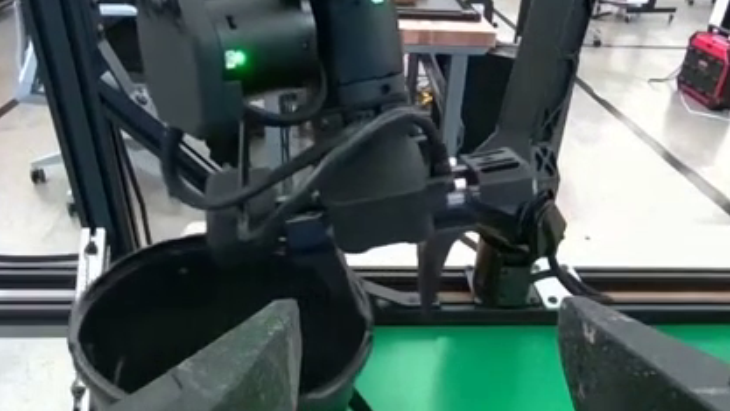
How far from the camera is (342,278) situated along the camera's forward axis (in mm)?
331

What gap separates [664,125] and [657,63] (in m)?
1.342

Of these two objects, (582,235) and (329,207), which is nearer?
(329,207)

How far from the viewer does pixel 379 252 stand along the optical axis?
2.047 feet

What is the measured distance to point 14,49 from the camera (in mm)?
4175

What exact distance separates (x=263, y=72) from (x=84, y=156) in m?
0.264

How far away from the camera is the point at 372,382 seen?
474 mm

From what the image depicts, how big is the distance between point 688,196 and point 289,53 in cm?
274.9

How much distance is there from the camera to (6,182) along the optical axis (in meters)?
2.465

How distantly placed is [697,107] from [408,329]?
146.52 inches

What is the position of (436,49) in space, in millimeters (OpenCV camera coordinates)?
(213, -458, 1701)

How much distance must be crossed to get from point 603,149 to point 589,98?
0.777 meters

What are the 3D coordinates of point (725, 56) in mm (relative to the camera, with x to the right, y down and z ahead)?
(2138, -880, 3361)

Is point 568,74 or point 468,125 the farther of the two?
point 468,125

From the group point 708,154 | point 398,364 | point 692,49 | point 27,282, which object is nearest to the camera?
point 398,364

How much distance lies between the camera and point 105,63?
423mm

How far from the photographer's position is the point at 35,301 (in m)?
0.540

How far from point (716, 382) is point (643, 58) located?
499.8 centimetres

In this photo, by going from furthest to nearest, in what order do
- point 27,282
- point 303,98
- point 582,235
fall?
point 582,235 > point 27,282 > point 303,98

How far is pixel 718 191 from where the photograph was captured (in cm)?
259.6

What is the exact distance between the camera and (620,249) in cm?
65.1

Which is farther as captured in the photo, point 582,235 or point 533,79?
point 582,235

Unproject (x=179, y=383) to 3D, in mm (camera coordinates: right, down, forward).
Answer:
(-23, 22, 70)
